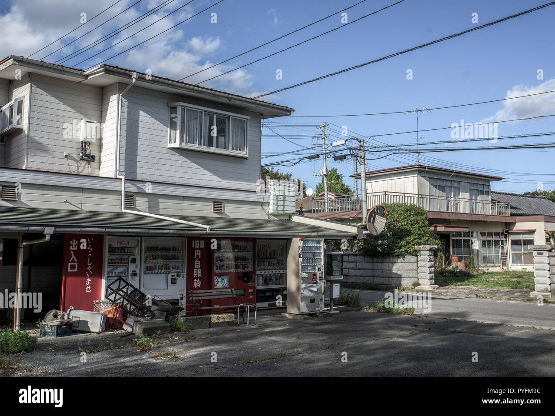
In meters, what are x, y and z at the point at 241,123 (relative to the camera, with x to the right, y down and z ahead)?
(-1.33, -3.12, 16.63)

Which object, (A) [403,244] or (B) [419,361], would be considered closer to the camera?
(B) [419,361]

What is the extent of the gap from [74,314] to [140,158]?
5.26 meters

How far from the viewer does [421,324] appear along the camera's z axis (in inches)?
491

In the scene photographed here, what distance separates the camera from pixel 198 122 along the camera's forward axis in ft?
50.8

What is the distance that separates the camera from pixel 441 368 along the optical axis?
7694 millimetres

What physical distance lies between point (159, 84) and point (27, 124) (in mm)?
4051

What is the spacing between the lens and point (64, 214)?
11.3 meters

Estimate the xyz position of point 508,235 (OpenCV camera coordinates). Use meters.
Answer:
(18.00, 2.17, 34.94)

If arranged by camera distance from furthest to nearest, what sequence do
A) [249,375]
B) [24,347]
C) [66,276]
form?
[66,276] > [24,347] > [249,375]

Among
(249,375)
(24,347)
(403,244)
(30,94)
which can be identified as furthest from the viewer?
(403,244)

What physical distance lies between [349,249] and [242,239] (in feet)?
44.8

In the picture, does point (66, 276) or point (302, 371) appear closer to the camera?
point (302, 371)

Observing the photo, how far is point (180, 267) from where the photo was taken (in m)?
13.2

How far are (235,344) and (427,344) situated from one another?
13.6ft

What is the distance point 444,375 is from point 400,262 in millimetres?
15368

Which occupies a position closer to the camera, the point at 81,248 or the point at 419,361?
the point at 419,361

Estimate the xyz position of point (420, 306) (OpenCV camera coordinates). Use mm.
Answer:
(5075, 3507, 15952)

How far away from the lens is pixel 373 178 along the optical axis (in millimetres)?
35214

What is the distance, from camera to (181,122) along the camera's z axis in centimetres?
1499

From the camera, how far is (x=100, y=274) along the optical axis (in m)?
11.8

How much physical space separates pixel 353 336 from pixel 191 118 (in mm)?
9009

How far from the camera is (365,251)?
23431mm
